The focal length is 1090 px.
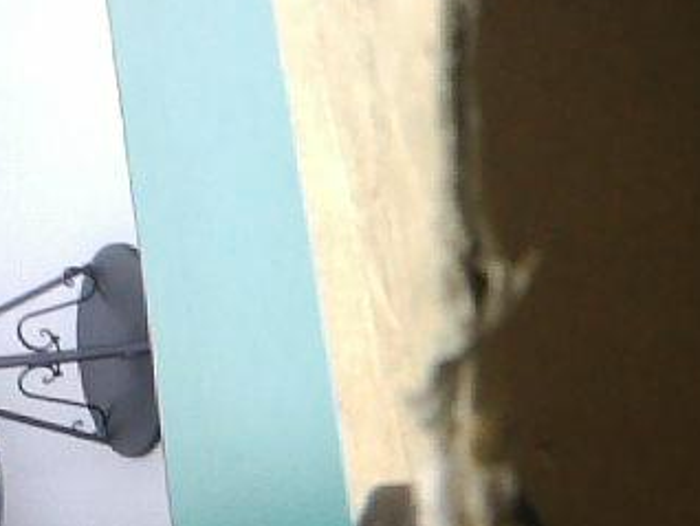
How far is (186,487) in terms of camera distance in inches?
22.86

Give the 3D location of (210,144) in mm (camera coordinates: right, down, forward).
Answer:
(-69, -59, 548)

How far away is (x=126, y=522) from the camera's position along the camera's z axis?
125.45 inches

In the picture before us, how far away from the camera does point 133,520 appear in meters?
3.15

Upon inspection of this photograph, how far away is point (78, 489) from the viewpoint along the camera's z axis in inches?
134.37

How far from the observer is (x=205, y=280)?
0.56 meters

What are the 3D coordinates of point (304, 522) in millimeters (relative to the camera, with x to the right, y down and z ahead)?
(-20, 116, 489)

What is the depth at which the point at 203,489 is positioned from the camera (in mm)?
565

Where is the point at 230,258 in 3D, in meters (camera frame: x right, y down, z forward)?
(-0.058, -0.002, 0.534)

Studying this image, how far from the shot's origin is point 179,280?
578 millimetres

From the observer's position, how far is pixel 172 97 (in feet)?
1.90

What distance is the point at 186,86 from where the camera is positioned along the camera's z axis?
568 mm
